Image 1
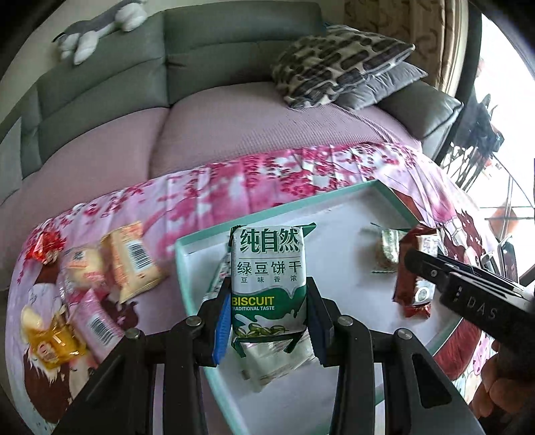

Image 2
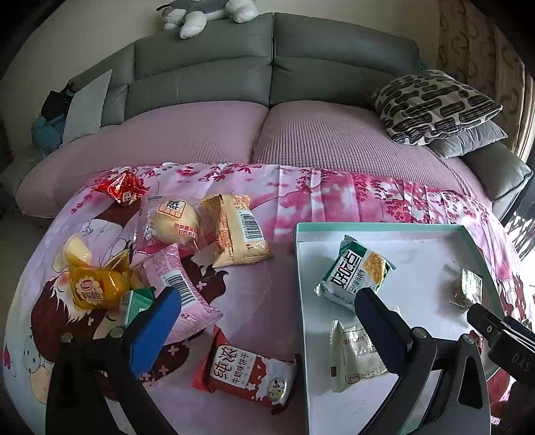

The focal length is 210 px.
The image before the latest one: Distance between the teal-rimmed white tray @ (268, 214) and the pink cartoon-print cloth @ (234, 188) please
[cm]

8.2

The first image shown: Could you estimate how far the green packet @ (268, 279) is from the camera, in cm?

10.3

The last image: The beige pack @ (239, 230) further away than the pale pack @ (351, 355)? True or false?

True

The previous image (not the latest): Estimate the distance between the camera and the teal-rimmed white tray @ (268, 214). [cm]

23.6

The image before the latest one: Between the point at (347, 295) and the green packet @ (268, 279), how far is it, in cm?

13.5

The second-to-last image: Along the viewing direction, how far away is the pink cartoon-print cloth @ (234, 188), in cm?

28.8

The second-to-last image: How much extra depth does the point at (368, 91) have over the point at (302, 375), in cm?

28.7

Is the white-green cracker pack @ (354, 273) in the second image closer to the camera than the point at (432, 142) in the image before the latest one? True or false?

True

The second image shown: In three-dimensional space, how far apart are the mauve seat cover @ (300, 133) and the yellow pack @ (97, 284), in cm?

49.1

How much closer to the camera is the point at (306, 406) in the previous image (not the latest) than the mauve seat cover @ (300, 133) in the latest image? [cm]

32.1

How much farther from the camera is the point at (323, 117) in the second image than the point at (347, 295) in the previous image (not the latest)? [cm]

33.4

